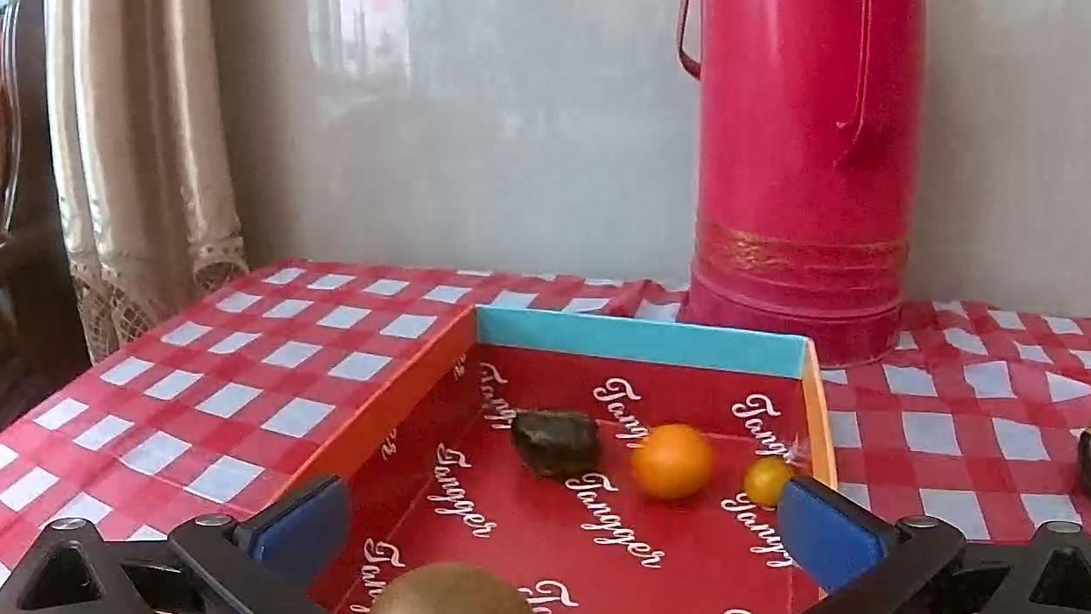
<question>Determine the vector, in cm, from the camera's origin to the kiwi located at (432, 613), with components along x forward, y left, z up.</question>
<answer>16.2, 3.6, -7.8</answer>
